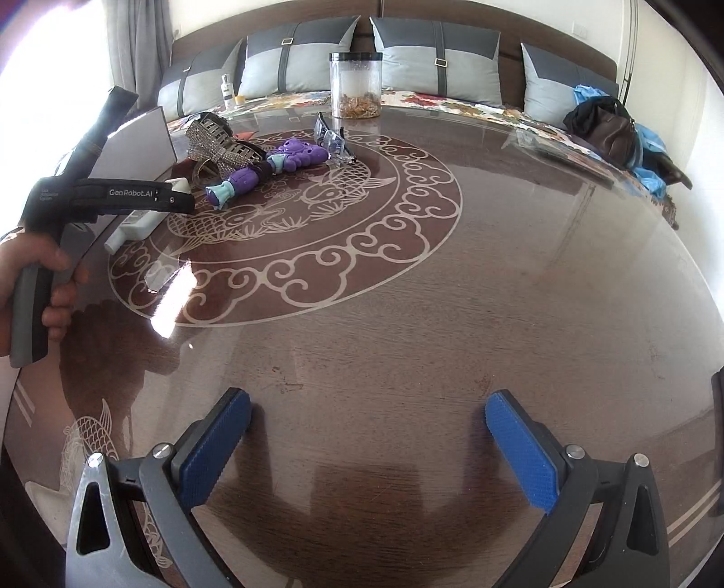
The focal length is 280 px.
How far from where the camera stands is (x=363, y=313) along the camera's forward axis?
14.0cm

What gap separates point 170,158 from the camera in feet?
0.939

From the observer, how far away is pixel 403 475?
95mm

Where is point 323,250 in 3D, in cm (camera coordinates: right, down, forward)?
(-2.7, -3.7, 16.9)

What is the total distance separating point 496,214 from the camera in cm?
19.8

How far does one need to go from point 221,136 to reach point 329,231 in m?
0.159

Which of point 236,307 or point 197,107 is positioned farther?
point 197,107

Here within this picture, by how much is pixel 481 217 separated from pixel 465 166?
101mm

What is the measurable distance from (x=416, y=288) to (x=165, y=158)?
398 millimetres

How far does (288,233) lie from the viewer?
0.180m

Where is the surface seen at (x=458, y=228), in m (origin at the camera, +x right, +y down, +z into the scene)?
(0.064, -0.058, 0.185)

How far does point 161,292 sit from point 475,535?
22.0 cm

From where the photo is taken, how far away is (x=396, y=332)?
0.134 meters

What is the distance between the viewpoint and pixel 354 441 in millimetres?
103

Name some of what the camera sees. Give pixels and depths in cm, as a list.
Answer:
- table (453, 294): 14.8 cm

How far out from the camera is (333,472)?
0.312 feet

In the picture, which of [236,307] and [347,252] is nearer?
[236,307]

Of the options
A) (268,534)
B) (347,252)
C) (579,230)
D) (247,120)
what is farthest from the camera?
(247,120)
